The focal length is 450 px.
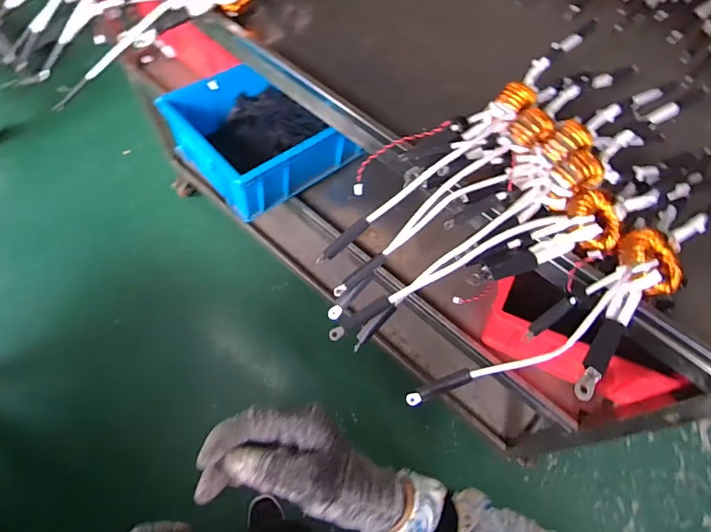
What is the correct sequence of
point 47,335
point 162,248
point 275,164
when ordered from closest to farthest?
point 275,164, point 47,335, point 162,248

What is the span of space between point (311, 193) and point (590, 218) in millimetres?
688

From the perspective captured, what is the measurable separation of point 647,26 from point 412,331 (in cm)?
88.2

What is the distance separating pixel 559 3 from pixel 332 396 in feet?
3.649

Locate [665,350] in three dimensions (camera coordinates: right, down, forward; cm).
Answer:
(37.4, 10.2, 54.3)

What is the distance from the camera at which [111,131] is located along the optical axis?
1.803 metres

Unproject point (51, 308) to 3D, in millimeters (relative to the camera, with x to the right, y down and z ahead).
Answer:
(-986, 139, 1460)

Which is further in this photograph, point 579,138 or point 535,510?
point 535,510

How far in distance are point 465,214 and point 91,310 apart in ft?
4.432

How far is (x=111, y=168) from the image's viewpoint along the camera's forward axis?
1.829 meters

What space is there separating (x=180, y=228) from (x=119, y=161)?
0.440 meters

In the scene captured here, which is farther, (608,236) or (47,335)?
(47,335)

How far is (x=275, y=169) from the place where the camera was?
92.6cm

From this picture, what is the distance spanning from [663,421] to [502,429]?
2.065ft

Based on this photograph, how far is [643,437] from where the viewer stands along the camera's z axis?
4.210ft

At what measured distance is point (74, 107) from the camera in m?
1.745

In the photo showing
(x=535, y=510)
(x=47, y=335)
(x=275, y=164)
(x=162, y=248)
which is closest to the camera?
(x=275, y=164)

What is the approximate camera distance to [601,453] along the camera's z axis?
4.195ft

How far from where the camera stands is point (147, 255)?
159.5cm

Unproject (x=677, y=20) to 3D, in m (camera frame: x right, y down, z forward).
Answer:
(0.532, -0.406, 0.742)

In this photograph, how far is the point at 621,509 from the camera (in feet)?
3.999

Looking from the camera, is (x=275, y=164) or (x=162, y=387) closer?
(x=275, y=164)

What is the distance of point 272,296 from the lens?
1521 millimetres
